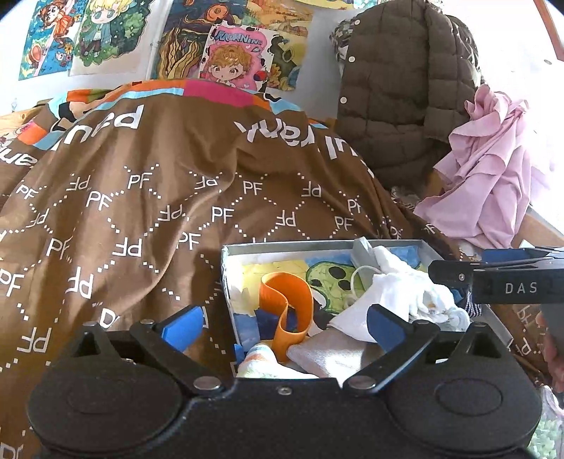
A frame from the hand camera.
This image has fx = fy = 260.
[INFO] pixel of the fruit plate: not in this picture
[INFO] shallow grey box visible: yes
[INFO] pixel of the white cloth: x=405, y=290
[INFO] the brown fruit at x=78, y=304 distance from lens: no brown fruit visible
